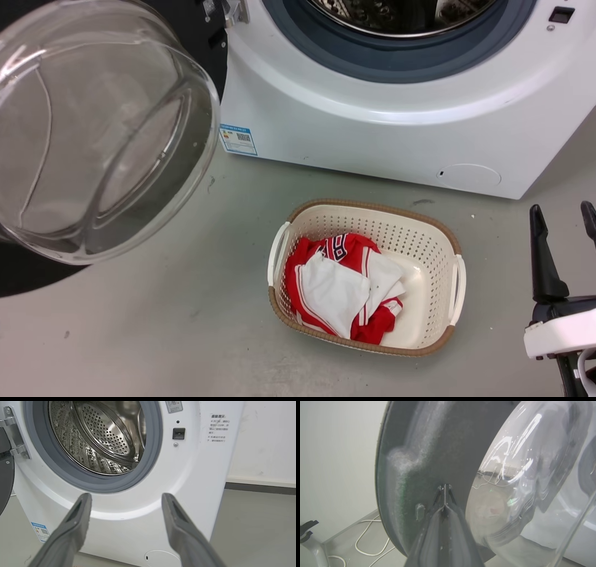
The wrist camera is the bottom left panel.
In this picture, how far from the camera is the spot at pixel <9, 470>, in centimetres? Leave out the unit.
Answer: 42.6
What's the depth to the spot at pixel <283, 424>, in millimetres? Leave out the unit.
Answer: 827
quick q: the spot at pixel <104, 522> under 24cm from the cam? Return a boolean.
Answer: False
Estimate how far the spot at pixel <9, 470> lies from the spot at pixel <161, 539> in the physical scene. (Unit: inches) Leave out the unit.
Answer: 17.8
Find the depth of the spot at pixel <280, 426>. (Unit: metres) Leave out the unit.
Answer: 0.835
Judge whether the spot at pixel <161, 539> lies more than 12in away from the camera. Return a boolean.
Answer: True
